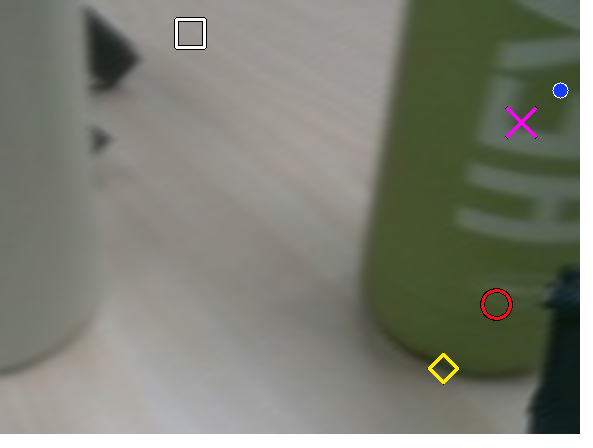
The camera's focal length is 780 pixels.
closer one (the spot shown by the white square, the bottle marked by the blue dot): The bottle marked by the blue dot
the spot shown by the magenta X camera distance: 0.187 metres
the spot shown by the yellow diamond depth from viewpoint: 0.242 metres
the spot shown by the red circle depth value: 0.219 metres
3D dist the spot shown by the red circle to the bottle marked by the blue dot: 0.064 metres
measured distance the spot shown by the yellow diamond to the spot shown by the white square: 0.274 metres
